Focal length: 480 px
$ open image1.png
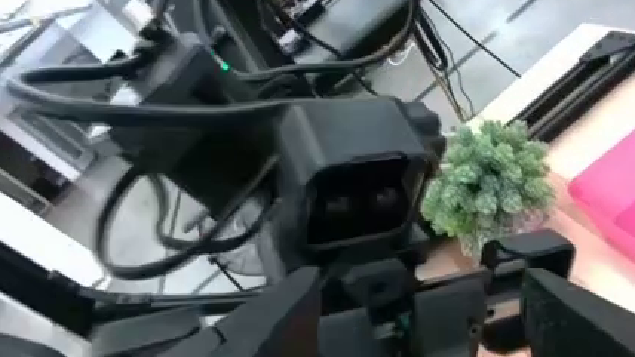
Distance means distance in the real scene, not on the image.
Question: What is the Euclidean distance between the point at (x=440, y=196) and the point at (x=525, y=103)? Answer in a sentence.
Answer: Between the point at (x=440, y=196) and the point at (x=525, y=103), the distance is 0.32 meters.

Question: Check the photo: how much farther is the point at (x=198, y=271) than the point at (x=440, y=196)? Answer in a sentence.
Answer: With the point at (x=440, y=196) set to zero depth, the point at (x=198, y=271) sits at 2.98 meters.

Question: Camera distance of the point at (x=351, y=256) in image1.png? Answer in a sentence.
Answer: The photo places the point at (x=351, y=256) in image1.png at a depth of 0.18 meters.

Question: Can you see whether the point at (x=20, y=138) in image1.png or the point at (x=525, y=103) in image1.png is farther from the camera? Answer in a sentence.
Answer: Of the point at (x=20, y=138) in image1.png and the point at (x=525, y=103) in image1.png, the more distant from the viewpoint is the point at (x=20, y=138) in image1.png.

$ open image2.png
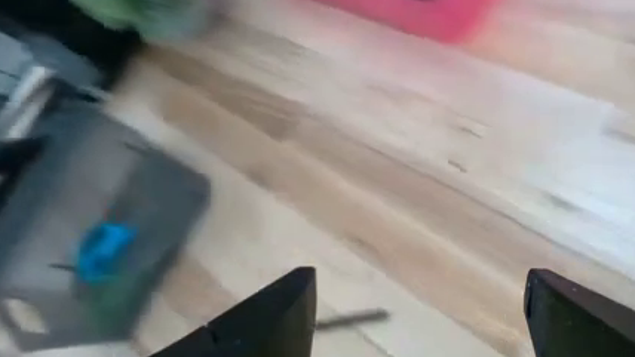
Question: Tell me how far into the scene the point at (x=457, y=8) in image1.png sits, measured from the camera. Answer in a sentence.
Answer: The point at (x=457, y=8) in image1.png has a depth from the camera of 3.86 meters.

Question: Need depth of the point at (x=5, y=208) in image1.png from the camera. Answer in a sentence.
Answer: From where the picture was taken, the point at (x=5, y=208) in image1.png is about 4.21 meters away.

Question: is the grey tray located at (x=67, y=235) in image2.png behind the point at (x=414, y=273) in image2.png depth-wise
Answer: Yes

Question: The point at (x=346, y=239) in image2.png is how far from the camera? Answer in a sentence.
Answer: The z-distance from the camera to the point at (x=346, y=239) in image2.png is 0.37 meters.

